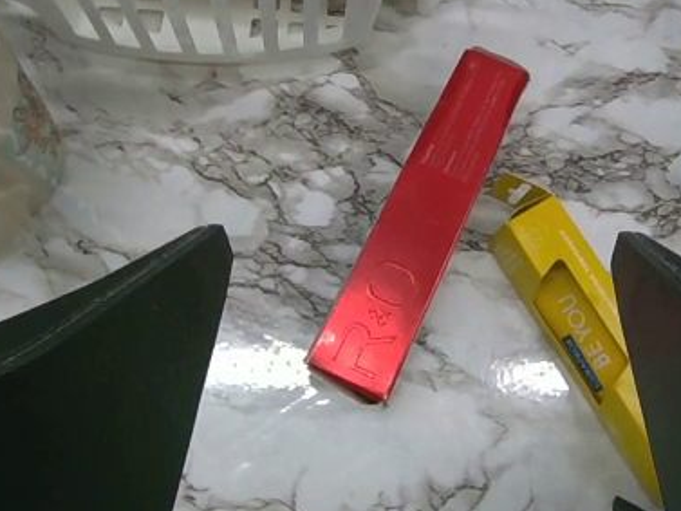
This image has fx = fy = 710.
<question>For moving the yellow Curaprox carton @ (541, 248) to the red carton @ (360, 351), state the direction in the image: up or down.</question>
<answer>down</answer>
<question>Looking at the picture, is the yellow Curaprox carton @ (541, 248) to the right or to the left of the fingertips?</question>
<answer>right</answer>
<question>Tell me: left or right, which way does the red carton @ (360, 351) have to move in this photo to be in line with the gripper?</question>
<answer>right</answer>
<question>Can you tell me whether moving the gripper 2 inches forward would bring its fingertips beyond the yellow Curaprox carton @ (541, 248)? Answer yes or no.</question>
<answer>no</answer>
